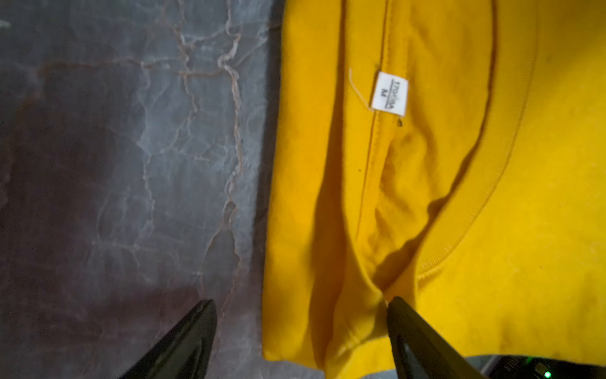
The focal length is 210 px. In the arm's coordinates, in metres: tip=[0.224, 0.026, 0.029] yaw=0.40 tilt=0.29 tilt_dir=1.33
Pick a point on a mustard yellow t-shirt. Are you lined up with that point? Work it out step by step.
Mustard yellow t-shirt: pixel (445, 207)
Where the gripper would land: (299, 299)
Error right in the picture ~ 0.074 m
Error up in the picture ~ 0.037 m
Picture right, in the arm's axes = (cos(yaw), sin(yaw)) = (cos(0.40), sin(0.40)) = (0.921, 0.389)
Picture up, in the arm's axes = (-sin(yaw), cos(yaw)) = (-0.389, 0.921)
Move = error right * picture right + error up * picture up = 0.074 * (0.921, 0.389) + 0.037 * (-0.389, 0.921) = (0.054, 0.063) m
Goal = tip + move = (0.224, 0.026) + (0.054, 0.063) = (0.278, 0.089) m
Distance to move = sqrt(0.054**2 + 0.063**2) = 0.083 m
Lined up (within 0.02 m)? 0.083 >= 0.02, so no
